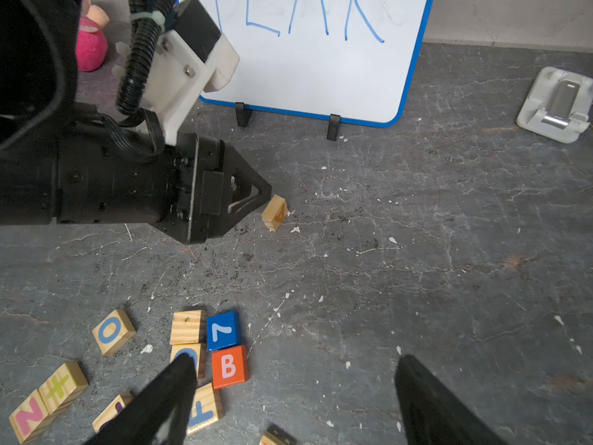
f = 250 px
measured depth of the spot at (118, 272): 30.3 cm
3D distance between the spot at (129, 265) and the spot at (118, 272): 1.4 cm
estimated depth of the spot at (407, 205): 29.6 cm
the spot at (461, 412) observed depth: 6.3 cm
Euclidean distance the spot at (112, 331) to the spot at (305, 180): 26.4 cm
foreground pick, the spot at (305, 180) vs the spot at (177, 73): the spot at (177, 73)
